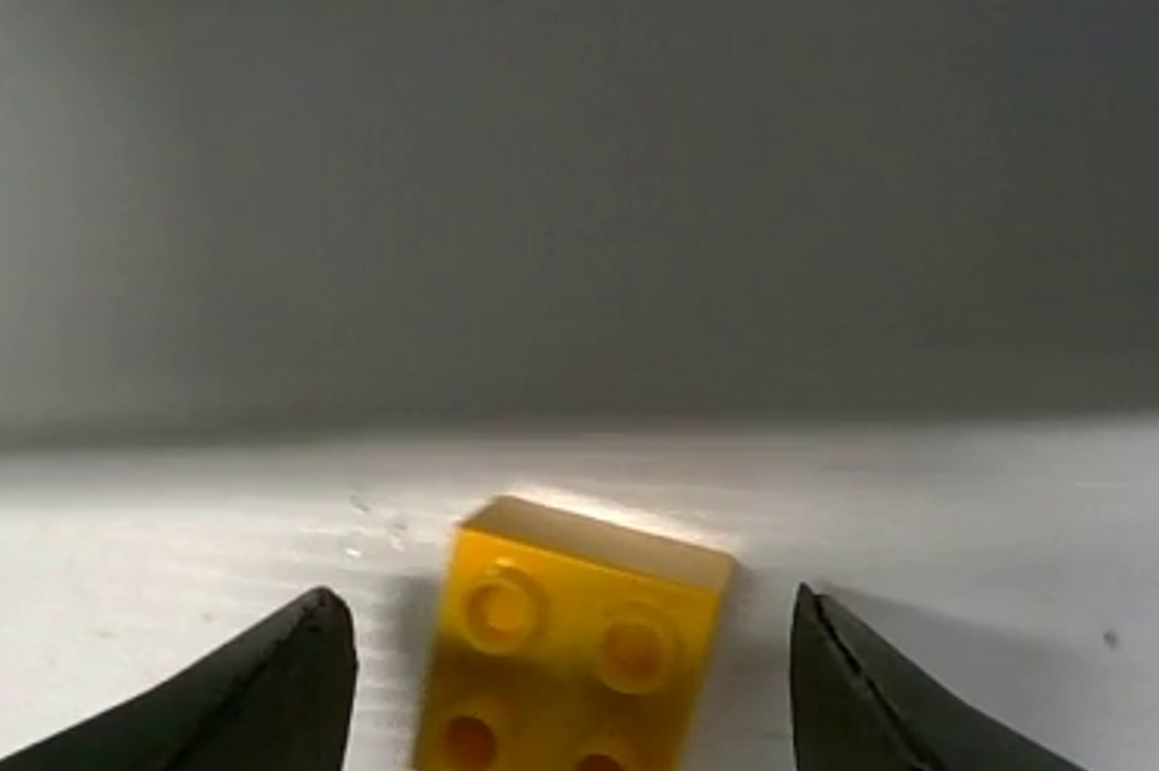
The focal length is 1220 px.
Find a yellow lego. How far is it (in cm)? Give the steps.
Location: (568, 713)
Opposite edges: (434, 624), (699, 699)
Span in the image = √((699 − 434)² + (699 − 624)²) = 275 px
Actual span ≈ 3.2 cm
Depth = focal length × actual span / span in the image = 1220 × 3.2 / 275 = 14.2 cm
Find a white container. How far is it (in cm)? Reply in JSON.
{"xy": [556, 190], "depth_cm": 15.0}
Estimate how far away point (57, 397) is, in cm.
16.7
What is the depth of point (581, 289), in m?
0.151
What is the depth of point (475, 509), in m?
0.159
